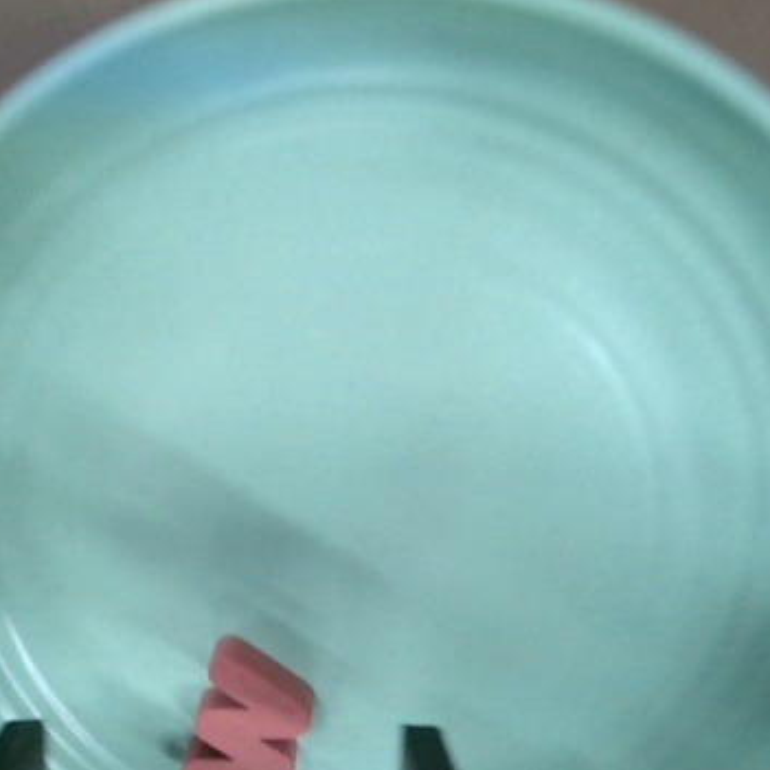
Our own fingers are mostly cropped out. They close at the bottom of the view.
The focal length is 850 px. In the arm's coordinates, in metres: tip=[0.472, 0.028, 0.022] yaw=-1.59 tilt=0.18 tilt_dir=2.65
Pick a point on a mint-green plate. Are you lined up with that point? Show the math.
Mint-green plate: at (402, 325)
Where the gripper would land: (240, 707)
Error right in the image ~ 0.032 m
Error up in the image ~ 0.082 m
Image right, in the arm's axes = (cos(yaw), sin(yaw)) = (cos(-1.59), sin(-1.59)) = (-0.019, -1.000)
Image up, in the arm's axes = (-sin(yaw), cos(yaw)) = (1.000, -0.019)
Move = error right * image right + error up * image up = 0.032 * (-0.019, -1.000) + 0.082 * (1.000, -0.019) = (0.081, -0.034) m
Target = tip + move = (0.472, 0.028) + (0.081, -0.034) = (0.553, -0.006) m
Distance to move = sqrt(0.081**2 + (-0.034)**2) = 0.088 m
Lined up (within 0.02 m)? 0.088 >= 0.02, so no
